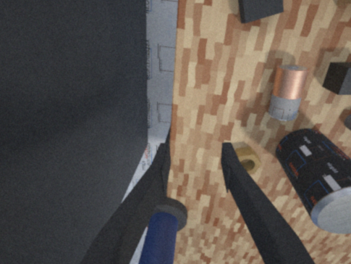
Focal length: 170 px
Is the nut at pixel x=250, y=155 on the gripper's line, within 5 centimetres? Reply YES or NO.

NO

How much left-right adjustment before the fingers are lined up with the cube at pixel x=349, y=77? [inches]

6.6 inches to the right

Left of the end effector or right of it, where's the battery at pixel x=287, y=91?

right

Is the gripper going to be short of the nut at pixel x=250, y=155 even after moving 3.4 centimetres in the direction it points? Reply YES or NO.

YES

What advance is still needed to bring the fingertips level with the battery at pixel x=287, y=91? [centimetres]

approx. 6.9 centimetres

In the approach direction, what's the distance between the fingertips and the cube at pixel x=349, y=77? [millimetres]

approx. 67 millimetres

